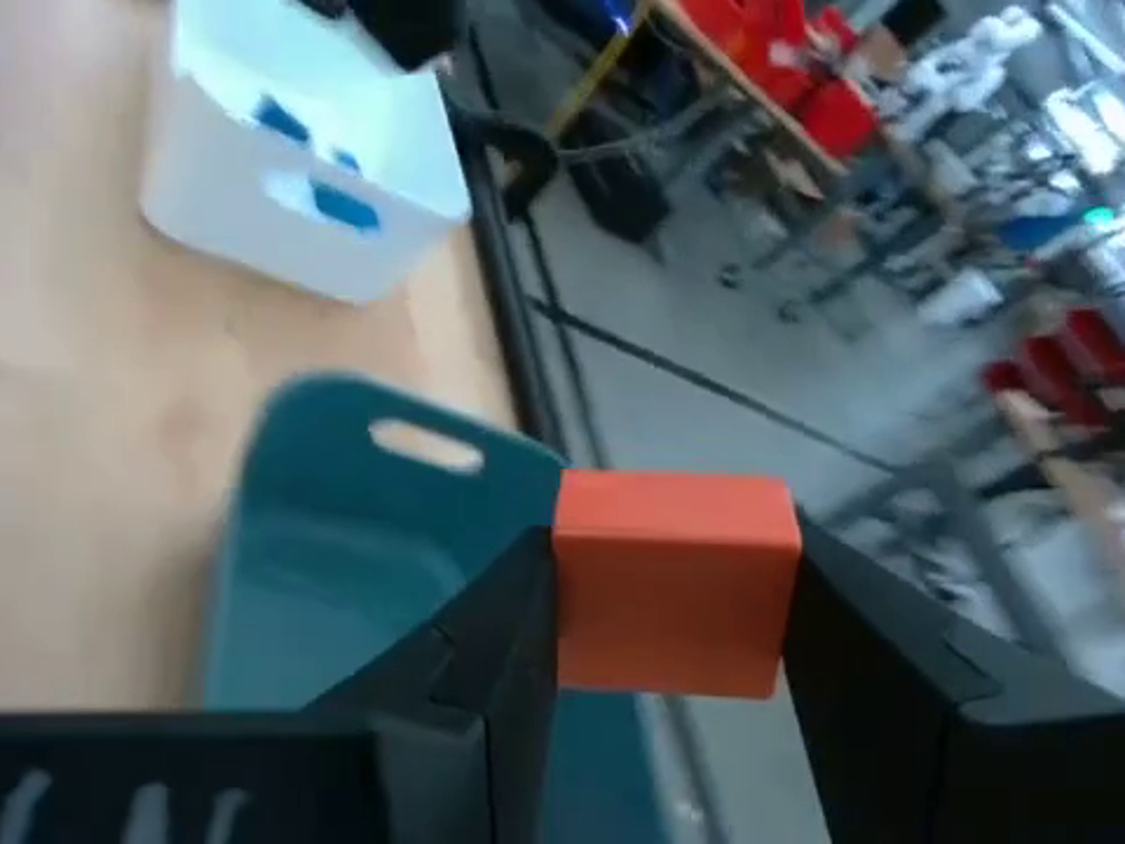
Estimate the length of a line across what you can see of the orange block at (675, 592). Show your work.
True span ≈ 2.9 cm
Endpoints: (671, 691), (680, 474)
Span in the image = √((680 − 671)² + (691 − 474)²) = 217 px
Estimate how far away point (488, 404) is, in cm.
44.2
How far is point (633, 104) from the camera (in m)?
3.583
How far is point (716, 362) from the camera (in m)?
2.999
